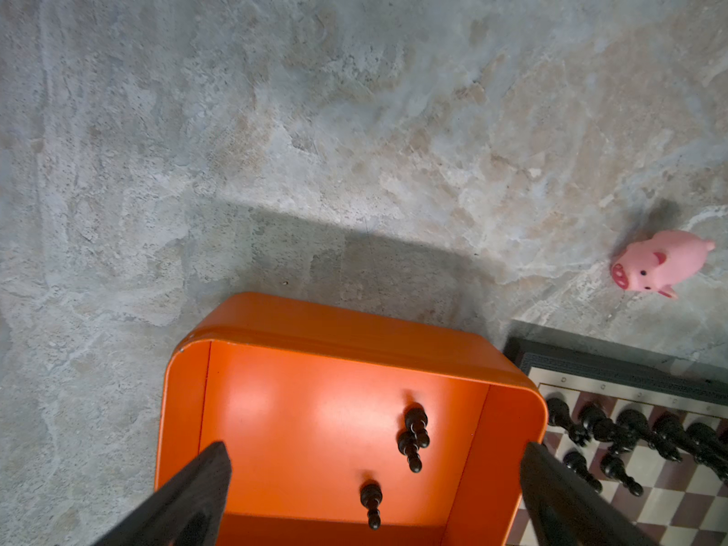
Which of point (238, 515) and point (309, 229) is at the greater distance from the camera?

point (238, 515)

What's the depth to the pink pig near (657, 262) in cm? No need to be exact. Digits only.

18

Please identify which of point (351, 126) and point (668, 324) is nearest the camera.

point (351, 126)

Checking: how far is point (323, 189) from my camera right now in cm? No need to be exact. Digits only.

18

